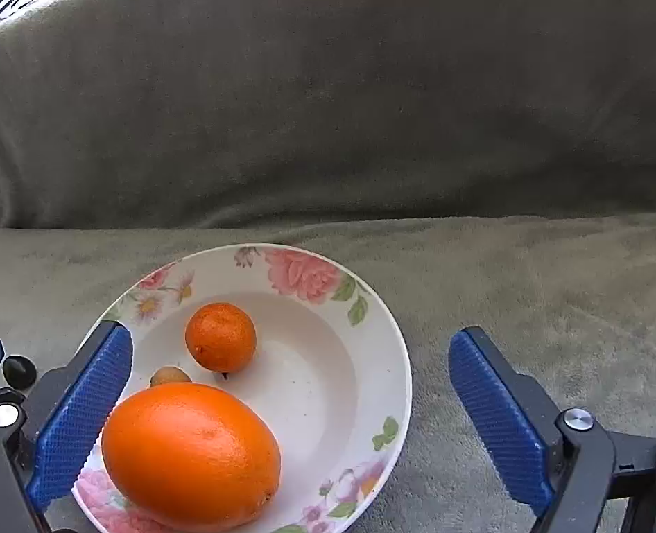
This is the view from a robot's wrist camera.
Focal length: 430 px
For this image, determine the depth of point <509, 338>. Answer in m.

0.21

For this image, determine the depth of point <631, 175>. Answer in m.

0.24

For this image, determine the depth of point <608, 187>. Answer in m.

0.25

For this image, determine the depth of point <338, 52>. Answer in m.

0.22

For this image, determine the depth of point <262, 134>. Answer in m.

0.27

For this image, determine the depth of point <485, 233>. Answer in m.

0.26

